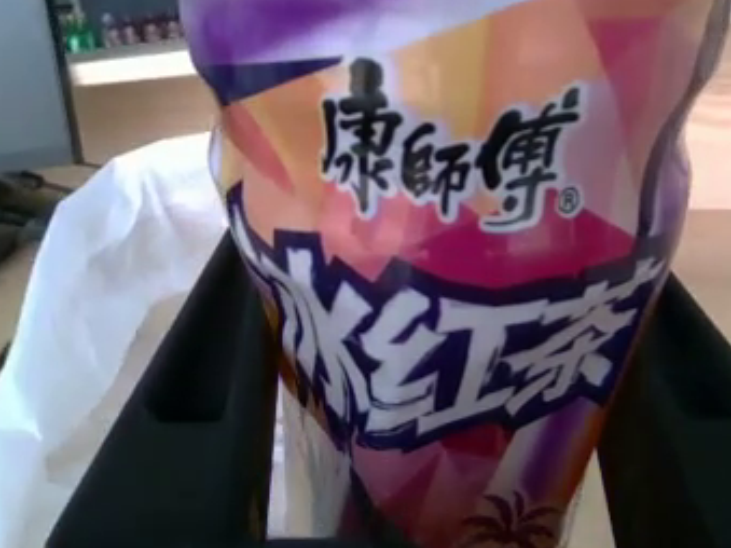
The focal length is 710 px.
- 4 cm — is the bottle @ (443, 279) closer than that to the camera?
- nope
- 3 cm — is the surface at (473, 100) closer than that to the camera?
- nope
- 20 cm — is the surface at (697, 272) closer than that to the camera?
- nope
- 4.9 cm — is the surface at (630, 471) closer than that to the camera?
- nope
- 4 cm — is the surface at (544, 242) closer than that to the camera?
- nope
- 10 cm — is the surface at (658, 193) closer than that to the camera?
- yep
